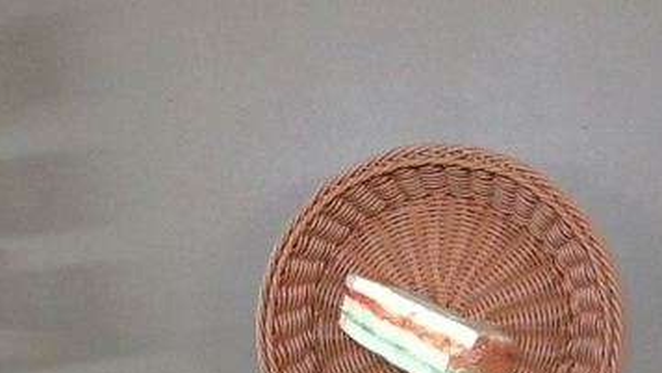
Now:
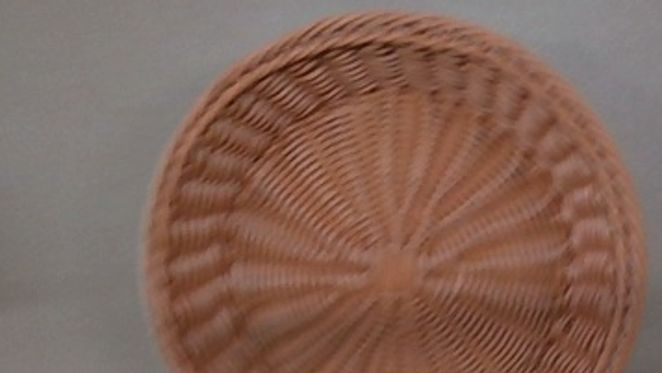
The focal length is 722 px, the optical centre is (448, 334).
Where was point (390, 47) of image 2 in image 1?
[440, 167]
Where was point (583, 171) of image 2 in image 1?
[577, 254]
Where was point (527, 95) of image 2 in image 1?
[536, 201]
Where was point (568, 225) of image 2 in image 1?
[568, 293]
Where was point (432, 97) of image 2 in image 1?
[468, 202]
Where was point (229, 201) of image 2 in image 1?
[318, 273]
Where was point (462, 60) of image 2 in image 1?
[490, 176]
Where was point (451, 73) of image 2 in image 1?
[481, 185]
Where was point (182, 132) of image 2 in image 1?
[293, 224]
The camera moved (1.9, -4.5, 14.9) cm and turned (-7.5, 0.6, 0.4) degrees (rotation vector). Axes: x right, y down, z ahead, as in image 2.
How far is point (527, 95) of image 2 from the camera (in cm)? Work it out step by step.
In image 1: (536, 201)
Lens distortion: small
With the camera's turn undone = (536, 201) rotated by (7.5, -0.6, -0.4) degrees = (530, 100)
Shift in y = 100 − 95 = 5 px, too small to triangulate
Depth ≈ 40.2 cm
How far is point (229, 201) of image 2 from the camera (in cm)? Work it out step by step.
In image 1: (318, 273)
Lens distortion: small
With the camera's turn undone = (318, 273) rotated by (7.5, -0.6, -0.4) degrees = (307, 177)
Shift in x = 307 − 229 = 78 px
Pixels from centre = 307 − 448 = -141 px
Depth = (focal length × move right − pixels from centre × move ahead) ÷ shift = (722 × 1.9 − (-141) × 14.9) ÷ 78 = (1371.8 − (-2100.9)) ÷ 78 = 3472.7 ÷ 78 = 44.5 cm
